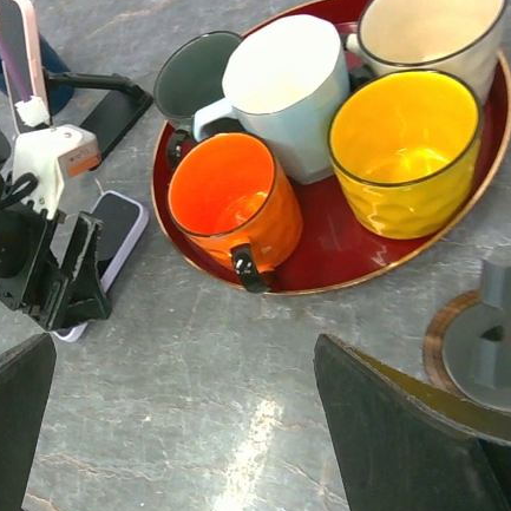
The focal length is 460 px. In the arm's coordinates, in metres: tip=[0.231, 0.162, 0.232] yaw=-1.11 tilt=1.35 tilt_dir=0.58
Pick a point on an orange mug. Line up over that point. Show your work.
Orange mug: pixel (231, 200)
Where the gripper would land: (326, 430)
Gap right in the image ≈ -0.051 m
Gap up in the image ≈ 0.195 m
Image right, in the arm's axes = (cos(yaw), sin(yaw)) = (cos(-1.11), sin(-1.11)) = (0.445, -0.896)
Image up, in the arm's axes = (-sin(yaw), cos(yaw)) = (0.896, 0.445)
Move = gap right · image right + gap up · image up = -0.051 · (0.445, -0.896) + 0.195 · (0.896, 0.445) = (0.152, 0.132) m
New position = tip + move = (0.231, 0.162) + (0.152, 0.132) = (0.383, 0.294) m
Distance to move = √(0.152² + 0.132²) = 0.201 m
Lined up already (within 0.02 m)? 0.201 ≥ 0.02, so no
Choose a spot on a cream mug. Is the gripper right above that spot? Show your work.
Cream mug: pixel (449, 34)
Where the gripper would land: (326, 430)
Gap right in the image ≈ 0.131 m
Gap up in the image ≈ 0.237 m
Image right, in the arm's axes = (cos(yaw), sin(yaw)) = (cos(-1.11), sin(-1.11)) = (0.445, -0.896)
Image up, in the arm's axes = (-sin(yaw), cos(yaw)) = (0.896, 0.445)
Move = gap right · image right + gap up · image up = 0.131 · (0.445, -0.896) + 0.237 · (0.896, 0.445) = (0.271, -0.012) m
New position = tip + move = (0.231, 0.162) + (0.271, -0.012) = (0.502, 0.150) m
Distance to move = √(0.271² + (-0.012)²) = 0.271 m
Lined up (within 0.02 m)? 0.271 ≥ 0.02, so no
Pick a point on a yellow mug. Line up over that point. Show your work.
Yellow mug: pixel (405, 137)
Where the gripper would land: (326, 430)
Gap right in the image ≈ 0.092 m
Gap up in the image ≈ 0.197 m
Image right, in the arm's axes = (cos(yaw), sin(yaw)) = (cos(-1.11), sin(-1.11)) = (0.445, -0.896)
Image up, in the arm's axes = (-sin(yaw), cos(yaw)) = (0.896, 0.445)
Move = gap right · image right + gap up · image up = 0.092 · (0.445, -0.896) + 0.197 · (0.896, 0.445) = (0.217, 0.005) m
New position = tip + move = (0.231, 0.162) + (0.217, 0.005) = (0.448, 0.167) m
Distance to move = √(0.217² + 0.005²) = 0.217 m
Lined up already (within 0.02 m)? 0.217 ≥ 0.02, so no
